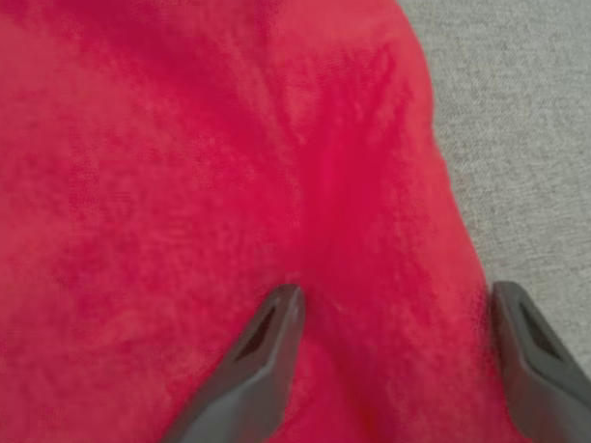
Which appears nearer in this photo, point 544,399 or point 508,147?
point 544,399

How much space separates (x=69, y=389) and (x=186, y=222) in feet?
0.123

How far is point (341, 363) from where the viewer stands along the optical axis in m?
0.097

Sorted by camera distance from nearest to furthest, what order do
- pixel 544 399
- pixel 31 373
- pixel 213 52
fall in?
pixel 544 399 < pixel 31 373 < pixel 213 52

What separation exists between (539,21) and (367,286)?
109mm

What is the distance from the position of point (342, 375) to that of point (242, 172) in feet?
0.161

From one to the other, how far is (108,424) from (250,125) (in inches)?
2.61

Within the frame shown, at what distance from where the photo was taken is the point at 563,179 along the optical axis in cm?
12.4

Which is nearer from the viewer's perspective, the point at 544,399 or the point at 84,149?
the point at 544,399

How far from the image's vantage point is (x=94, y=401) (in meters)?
0.090

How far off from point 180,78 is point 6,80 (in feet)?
0.112

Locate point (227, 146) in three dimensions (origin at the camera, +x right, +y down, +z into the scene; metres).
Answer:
(-0.014, -0.016, 0.111)

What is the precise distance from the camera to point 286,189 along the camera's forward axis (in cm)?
10.9

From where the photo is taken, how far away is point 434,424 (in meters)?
0.085

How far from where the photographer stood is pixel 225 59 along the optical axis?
11.2cm

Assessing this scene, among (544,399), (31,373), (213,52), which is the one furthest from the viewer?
(213,52)

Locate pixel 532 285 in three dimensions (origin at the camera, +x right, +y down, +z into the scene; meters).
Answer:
(0.059, 0.016, 0.111)

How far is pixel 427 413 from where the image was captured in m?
0.086

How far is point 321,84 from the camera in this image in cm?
11.1

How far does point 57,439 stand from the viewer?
0.088 metres

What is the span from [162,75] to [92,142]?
0.069 feet

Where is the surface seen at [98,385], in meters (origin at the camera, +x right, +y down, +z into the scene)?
(-0.035, 0.030, 0.091)

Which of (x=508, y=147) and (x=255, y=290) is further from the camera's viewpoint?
(x=508, y=147)
